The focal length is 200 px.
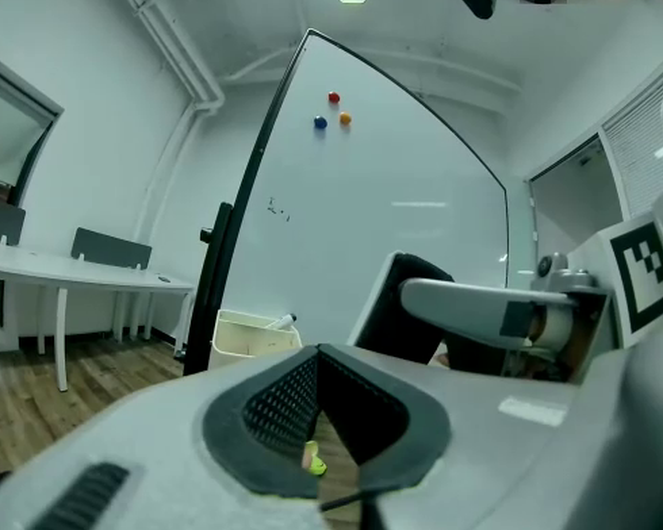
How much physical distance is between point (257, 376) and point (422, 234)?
532 millimetres

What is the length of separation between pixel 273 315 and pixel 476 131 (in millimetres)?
2868

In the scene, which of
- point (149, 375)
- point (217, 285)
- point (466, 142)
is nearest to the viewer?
point (217, 285)

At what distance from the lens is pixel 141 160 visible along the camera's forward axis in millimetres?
1338

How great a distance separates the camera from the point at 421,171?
0.521 m

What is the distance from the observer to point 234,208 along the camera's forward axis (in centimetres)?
29.9

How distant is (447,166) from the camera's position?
0.593 metres

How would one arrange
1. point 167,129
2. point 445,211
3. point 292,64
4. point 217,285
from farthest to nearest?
point 167,129 > point 445,211 > point 292,64 > point 217,285

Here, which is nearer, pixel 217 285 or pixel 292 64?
pixel 217 285

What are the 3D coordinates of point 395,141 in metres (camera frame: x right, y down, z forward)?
(0.176, -0.322, 0.476)

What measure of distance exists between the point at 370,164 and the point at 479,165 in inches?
26.21

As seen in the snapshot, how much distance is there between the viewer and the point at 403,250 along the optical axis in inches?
18.83

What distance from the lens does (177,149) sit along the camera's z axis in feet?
5.665

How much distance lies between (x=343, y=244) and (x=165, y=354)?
227.5 cm

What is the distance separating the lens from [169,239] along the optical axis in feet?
5.960

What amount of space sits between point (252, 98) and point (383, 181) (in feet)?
8.452

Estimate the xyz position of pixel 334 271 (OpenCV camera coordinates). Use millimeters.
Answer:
(7, 12, 390)

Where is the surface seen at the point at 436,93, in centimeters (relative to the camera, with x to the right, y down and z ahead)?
(118.8, -180.9, 167.4)

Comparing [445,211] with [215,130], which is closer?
[445,211]

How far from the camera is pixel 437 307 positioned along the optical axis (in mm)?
115

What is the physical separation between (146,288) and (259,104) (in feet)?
7.548

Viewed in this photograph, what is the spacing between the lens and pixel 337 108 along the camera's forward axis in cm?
39.3

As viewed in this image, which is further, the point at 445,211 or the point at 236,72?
the point at 236,72
